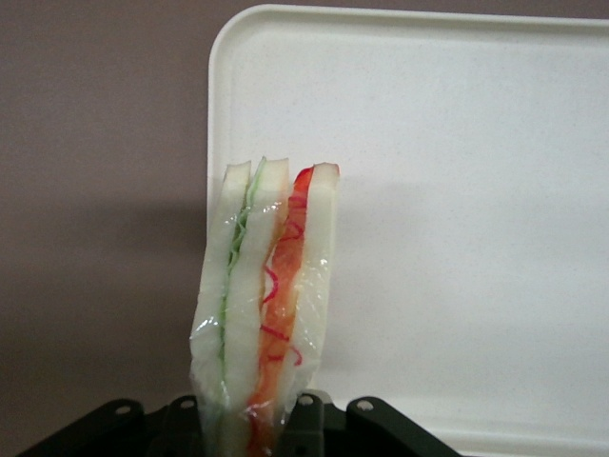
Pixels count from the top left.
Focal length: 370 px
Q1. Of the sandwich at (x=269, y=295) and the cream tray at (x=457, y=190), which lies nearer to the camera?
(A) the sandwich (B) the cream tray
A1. A

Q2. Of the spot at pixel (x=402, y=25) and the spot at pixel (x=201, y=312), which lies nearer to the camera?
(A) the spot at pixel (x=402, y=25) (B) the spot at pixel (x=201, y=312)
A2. B

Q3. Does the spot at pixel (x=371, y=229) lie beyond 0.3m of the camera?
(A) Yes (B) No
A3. B

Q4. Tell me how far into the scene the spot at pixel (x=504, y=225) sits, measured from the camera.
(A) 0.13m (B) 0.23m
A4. B

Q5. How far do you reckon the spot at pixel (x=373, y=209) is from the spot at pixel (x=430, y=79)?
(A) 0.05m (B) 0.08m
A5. B

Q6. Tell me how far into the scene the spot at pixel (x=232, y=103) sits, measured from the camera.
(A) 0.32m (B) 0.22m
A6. B

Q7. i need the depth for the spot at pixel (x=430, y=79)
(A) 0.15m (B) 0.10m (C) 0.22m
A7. C

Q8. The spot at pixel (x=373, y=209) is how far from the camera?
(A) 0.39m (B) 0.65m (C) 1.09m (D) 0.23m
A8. D

